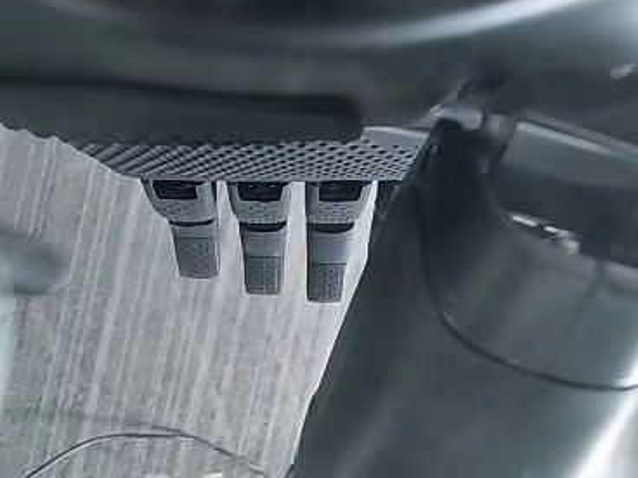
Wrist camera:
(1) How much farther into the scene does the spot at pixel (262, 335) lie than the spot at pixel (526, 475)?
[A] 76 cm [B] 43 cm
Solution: A
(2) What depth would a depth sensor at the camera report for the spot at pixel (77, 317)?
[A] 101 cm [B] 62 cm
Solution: B
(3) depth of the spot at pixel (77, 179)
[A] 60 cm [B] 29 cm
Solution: A
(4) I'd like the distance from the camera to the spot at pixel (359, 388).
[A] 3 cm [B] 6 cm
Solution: B
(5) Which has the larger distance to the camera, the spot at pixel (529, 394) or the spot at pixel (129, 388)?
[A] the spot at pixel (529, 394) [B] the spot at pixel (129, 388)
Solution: B
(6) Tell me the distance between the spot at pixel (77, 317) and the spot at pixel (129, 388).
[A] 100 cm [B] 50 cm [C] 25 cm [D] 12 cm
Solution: D
